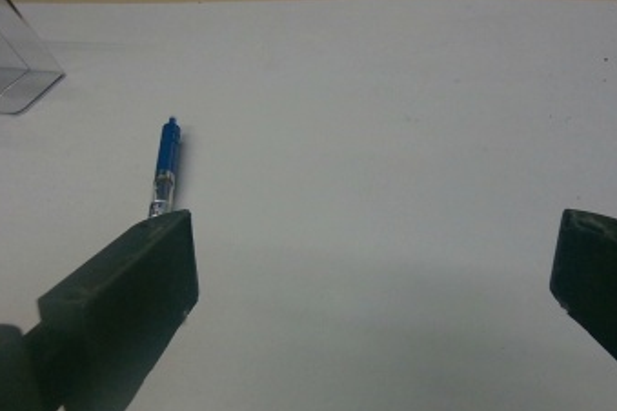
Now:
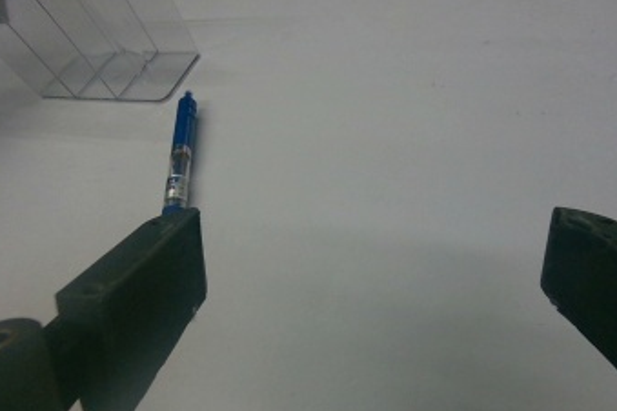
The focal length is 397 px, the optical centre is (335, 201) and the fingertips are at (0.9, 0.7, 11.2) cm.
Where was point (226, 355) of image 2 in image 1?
[208, 373]
